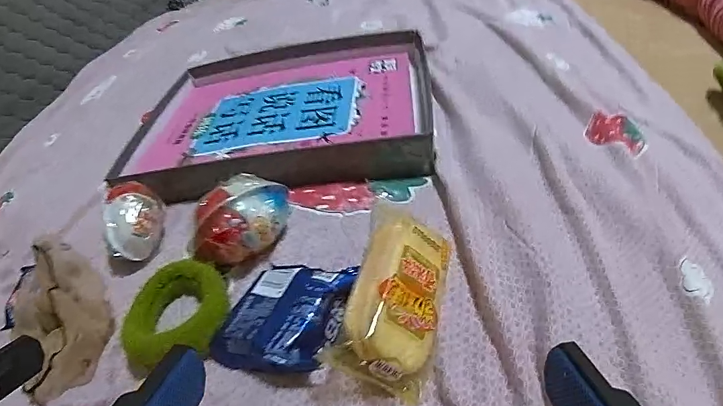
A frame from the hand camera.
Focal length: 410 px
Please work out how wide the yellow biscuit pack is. Approximately 4.4cm
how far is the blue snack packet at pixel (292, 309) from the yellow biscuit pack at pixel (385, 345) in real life Approximately 5.3cm
